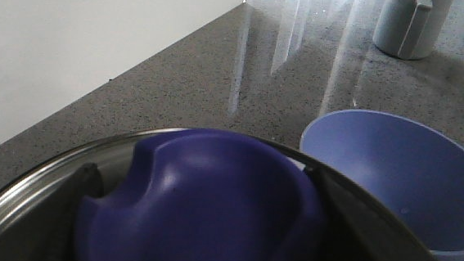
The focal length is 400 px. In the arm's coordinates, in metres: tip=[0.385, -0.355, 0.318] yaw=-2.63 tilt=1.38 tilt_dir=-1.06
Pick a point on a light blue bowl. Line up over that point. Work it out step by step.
Light blue bowl: at (404, 162)
Going straight down, the gripper lands at: (201, 194)
Error right in the image ≈ 0.198 m
Error up in the image ≈ 0.197 m
Image right, in the arm's axes = (cos(yaw), sin(yaw)) = (cos(-2.63), sin(-2.63)) = (-0.872, -0.490)
Image up, in the arm's axes = (-sin(yaw), cos(yaw)) = (0.490, -0.872)
Move = error right · image right + error up · image up = 0.198 · (-0.872, -0.490) + 0.197 · (0.490, -0.872) = (-0.076, -0.269) m
Target = tip + move = (0.385, -0.355) + (-0.076, -0.269) = (0.309, -0.624) m
Distance to move = √((-0.076)² + (-0.269)²) = 0.280 m
Lined up to begin with (within 0.02 m)? 0.280 ≥ 0.02, so no
